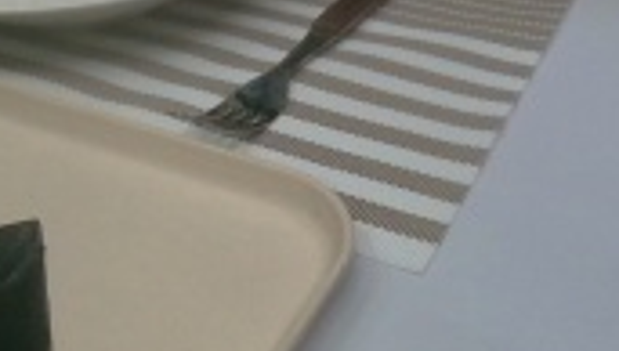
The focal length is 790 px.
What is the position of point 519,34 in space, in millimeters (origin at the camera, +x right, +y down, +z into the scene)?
(94, -63, 359)

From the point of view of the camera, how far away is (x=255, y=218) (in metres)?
0.26

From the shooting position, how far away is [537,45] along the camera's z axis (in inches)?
13.82

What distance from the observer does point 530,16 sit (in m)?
0.38

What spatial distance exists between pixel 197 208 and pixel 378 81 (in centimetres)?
10.7

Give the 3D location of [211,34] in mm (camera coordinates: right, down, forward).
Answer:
(-44, -64, 361)

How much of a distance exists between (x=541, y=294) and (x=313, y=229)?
2.82 inches

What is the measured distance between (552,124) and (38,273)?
0.830 feet

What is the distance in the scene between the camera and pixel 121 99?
1.045ft

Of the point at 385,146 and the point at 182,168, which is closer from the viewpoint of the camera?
the point at 182,168

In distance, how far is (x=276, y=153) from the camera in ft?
0.95

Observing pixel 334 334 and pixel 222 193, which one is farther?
pixel 222 193

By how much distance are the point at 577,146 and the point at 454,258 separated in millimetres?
81

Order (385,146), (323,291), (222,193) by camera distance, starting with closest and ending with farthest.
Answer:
1. (323,291)
2. (222,193)
3. (385,146)

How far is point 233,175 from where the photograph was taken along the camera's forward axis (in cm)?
26.4

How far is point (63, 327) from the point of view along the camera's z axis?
0.22 meters

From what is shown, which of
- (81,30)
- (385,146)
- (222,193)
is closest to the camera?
(222,193)

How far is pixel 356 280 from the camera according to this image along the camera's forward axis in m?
0.24

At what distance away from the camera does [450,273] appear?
0.24 metres

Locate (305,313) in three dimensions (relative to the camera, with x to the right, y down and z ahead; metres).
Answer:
(-0.001, 0.037, 0.208)

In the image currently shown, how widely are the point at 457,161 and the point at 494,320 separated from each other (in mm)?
76

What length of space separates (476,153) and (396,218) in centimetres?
4.9
